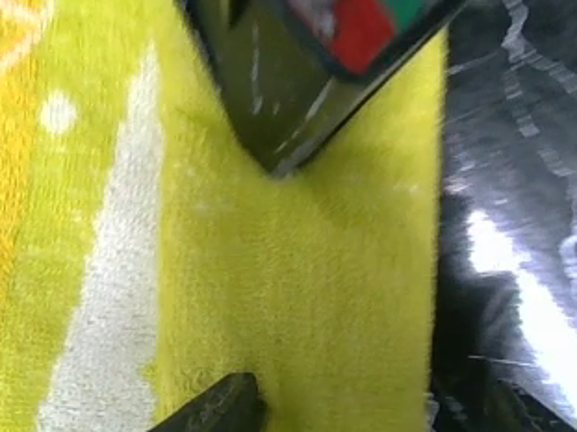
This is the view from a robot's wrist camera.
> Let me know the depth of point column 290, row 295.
0.154 meters.
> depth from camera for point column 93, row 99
0.158 meters.
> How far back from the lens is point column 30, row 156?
0.160 meters.
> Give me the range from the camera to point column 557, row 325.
0.155 meters.
